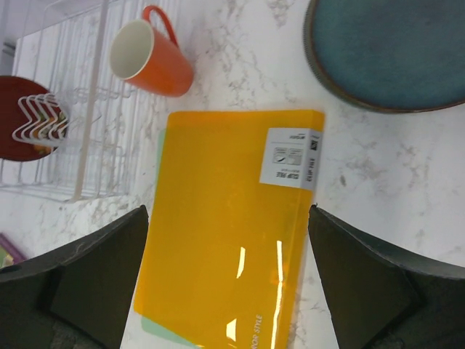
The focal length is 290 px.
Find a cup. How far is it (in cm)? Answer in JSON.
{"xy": [149, 58], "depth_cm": 35.0}
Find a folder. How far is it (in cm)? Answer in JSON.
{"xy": [218, 240], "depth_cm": 37.6}
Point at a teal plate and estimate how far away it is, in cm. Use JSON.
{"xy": [392, 51], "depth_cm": 29.7}
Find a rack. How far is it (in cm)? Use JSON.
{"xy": [72, 145], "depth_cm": 57.2}
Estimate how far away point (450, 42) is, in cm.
27.7
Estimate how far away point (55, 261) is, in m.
0.082
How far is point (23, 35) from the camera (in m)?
0.724
